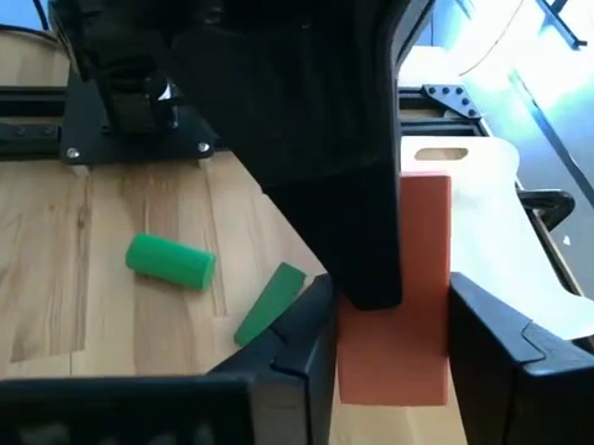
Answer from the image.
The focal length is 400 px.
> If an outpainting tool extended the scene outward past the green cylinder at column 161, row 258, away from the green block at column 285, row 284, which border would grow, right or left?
left
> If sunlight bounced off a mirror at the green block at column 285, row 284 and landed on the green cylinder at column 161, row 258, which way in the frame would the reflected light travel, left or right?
left
